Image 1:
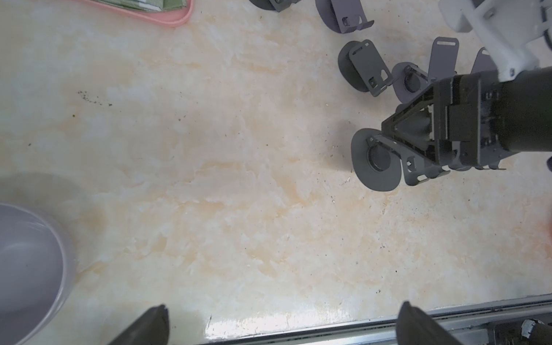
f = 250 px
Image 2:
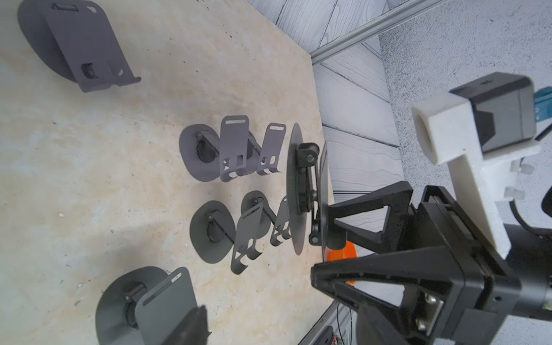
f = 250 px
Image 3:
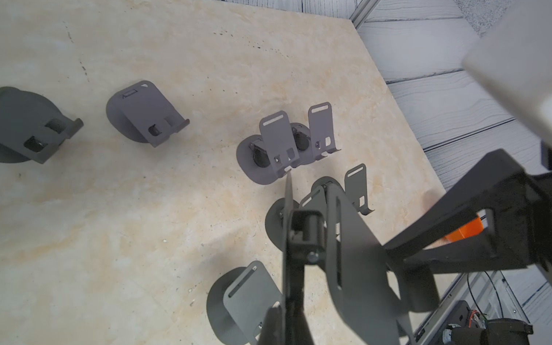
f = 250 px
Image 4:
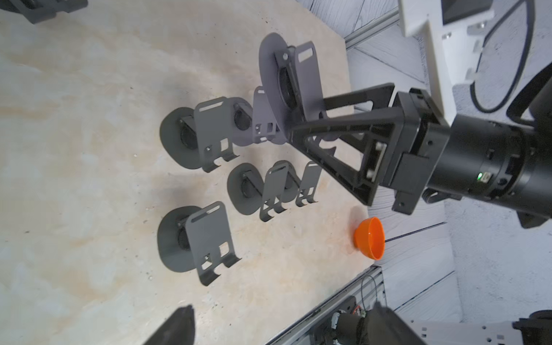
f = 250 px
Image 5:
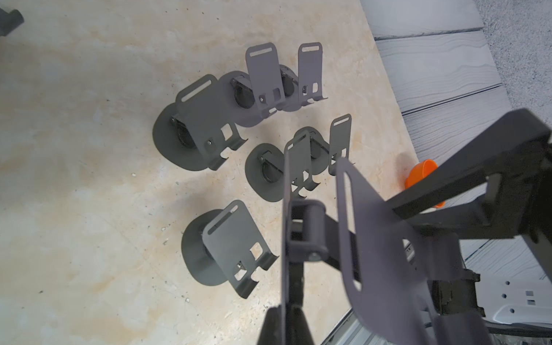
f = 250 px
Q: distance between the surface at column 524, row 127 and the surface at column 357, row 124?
45.7 cm
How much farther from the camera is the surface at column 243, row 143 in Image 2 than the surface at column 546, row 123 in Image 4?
20.0 cm
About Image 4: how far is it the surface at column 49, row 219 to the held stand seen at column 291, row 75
26.4 cm
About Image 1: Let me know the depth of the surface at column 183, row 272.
28.4 cm
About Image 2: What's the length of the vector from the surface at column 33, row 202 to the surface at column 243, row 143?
22.6 cm
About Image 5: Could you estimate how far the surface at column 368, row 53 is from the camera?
64.0 cm
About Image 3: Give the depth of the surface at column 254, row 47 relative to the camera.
49.2 cm
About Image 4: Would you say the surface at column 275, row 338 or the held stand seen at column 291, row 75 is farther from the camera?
the surface at column 275, row 338
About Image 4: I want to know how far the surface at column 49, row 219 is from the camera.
23.9 cm
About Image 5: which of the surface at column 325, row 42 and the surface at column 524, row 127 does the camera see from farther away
the surface at column 325, row 42
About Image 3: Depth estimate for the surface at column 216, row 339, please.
28.4 cm
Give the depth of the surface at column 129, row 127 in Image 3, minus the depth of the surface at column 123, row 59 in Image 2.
4.8 cm
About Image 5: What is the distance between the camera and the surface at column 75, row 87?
25.3 cm
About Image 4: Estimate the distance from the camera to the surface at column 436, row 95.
15.8 cm
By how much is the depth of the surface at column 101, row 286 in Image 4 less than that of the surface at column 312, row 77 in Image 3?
28.6 cm
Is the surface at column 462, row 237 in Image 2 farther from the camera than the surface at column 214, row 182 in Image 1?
no
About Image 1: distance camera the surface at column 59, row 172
26.3 cm
